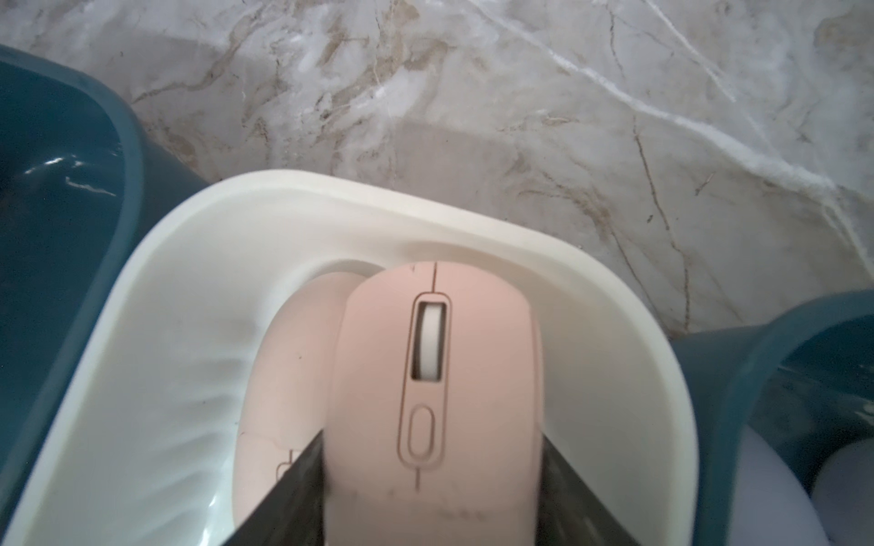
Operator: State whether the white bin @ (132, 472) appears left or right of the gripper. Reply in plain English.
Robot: For alignment with the white bin @ (132, 472), the direction of travel is left.
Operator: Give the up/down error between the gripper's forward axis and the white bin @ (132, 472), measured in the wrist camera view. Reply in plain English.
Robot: To bring the jaws onto the white bin @ (132, 472) vertically in the wrist view, the gripper should travel 0.5 inches down.
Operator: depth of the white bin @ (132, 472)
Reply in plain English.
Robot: The white bin @ (132, 472) lies at roughly 4.0 inches from the camera.
